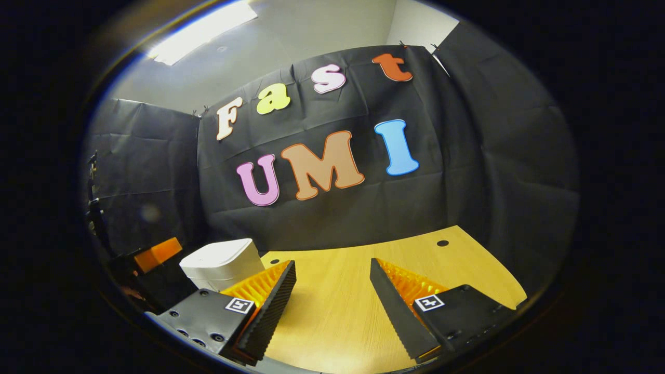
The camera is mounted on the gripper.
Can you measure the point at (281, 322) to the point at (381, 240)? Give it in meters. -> It's about 0.655 meters.
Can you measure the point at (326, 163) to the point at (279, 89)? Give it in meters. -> It's about 0.660 meters.
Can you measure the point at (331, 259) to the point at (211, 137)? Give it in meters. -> It's about 1.264 meters.
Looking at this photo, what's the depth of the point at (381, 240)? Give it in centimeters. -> 84.6 centimeters from the camera.
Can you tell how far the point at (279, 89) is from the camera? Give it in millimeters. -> I'd estimate 813 millimeters.
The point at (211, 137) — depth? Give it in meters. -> 0.970 meters.
